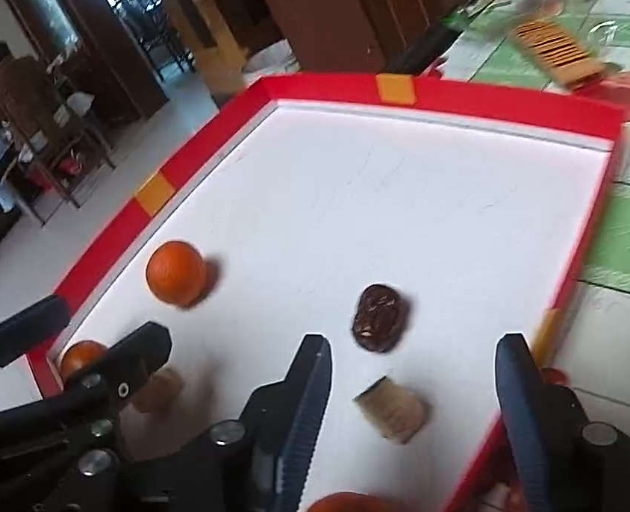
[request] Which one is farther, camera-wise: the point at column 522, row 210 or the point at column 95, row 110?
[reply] the point at column 95, row 110
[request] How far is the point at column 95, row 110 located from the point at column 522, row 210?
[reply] 4158 millimeters
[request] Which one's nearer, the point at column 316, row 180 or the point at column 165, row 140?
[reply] the point at column 316, row 180
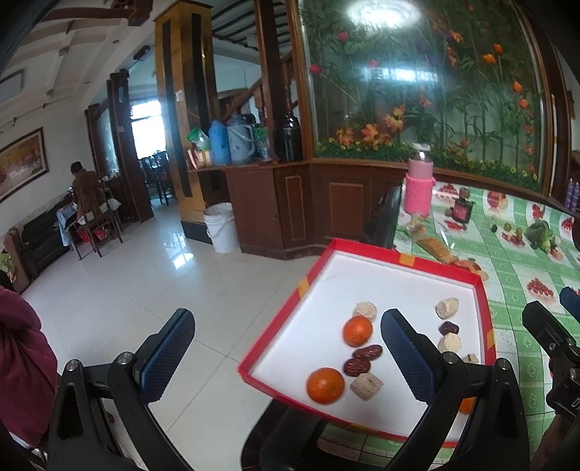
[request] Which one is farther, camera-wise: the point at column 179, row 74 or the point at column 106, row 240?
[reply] the point at column 106, row 240
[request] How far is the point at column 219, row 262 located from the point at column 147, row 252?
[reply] 998 millimeters
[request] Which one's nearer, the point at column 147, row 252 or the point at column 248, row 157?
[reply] the point at column 248, row 157
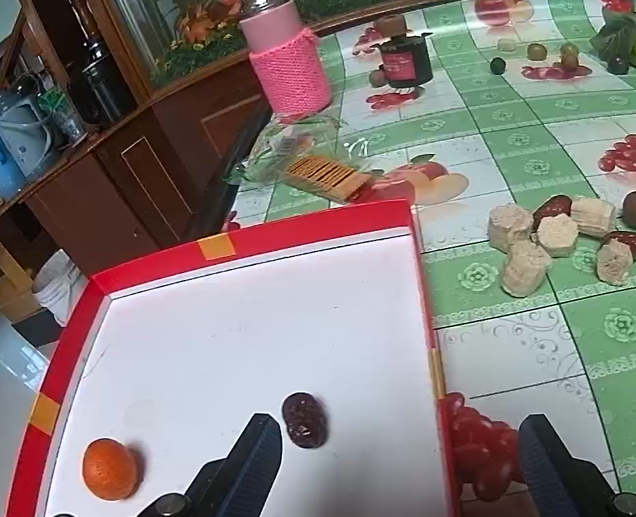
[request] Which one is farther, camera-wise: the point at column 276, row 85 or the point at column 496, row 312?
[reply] the point at column 276, row 85
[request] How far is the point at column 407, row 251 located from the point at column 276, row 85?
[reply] 315 millimeters
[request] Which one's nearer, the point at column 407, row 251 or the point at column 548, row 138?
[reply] the point at column 407, row 251
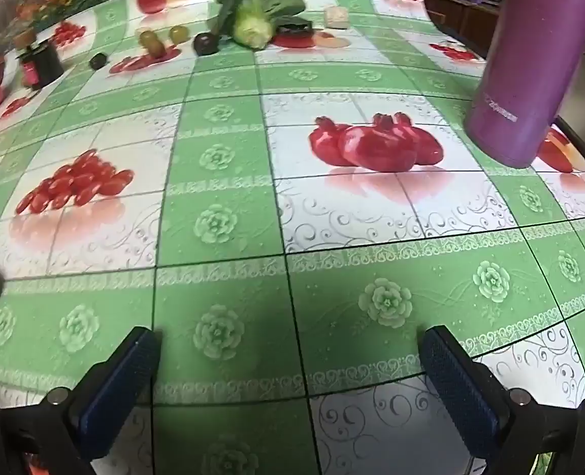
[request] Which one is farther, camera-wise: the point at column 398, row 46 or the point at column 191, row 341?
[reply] the point at column 398, row 46
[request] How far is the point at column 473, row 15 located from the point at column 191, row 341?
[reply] 1474 millimeters
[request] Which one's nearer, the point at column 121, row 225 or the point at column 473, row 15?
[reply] the point at column 121, row 225
